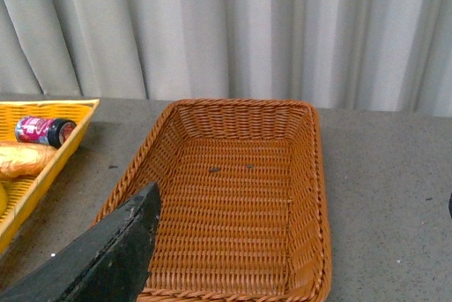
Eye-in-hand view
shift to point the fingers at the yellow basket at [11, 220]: 29.6 centimetres left and 22.9 centimetres down
